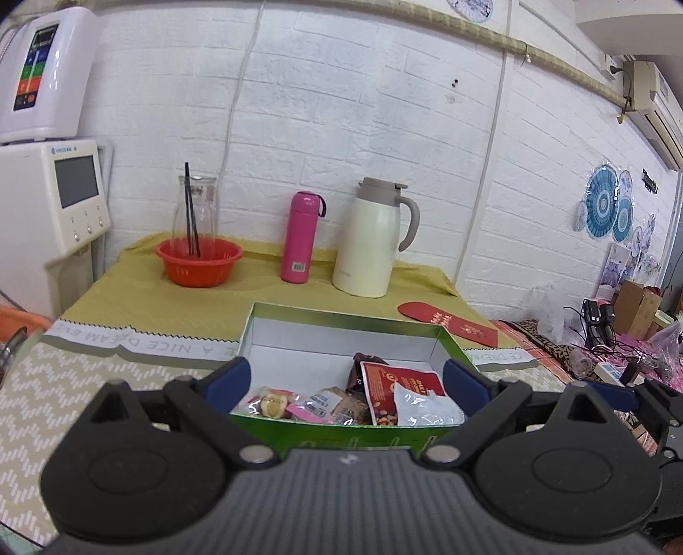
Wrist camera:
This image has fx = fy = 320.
Input: Estimate the camera's range to pixel (177, 91). Report lengths in cm.
Output: 53.6 cm.
Input: From the camera's point of view, is pixel (243, 48) more than 30 cm away? Answer yes or no.
Output: Yes.
Input: How big is the depth gap between pixel (610, 284) and pixel (508, 197), in cm?
Output: 30.6 cm.
Input: I want the depth gap: how far behind pixel (521, 98) is pixel (531, 295), in cm?
Output: 28.8 cm.
Input: Let me know the depth of pixel (344, 21). Report lengths in cm.
Output: 56.4 cm.
Input: Estimate, in the real 3D scene, the distance from pixel (521, 98) to pixel (344, 21). Report lengths in cm.
Output: 55.4 cm.
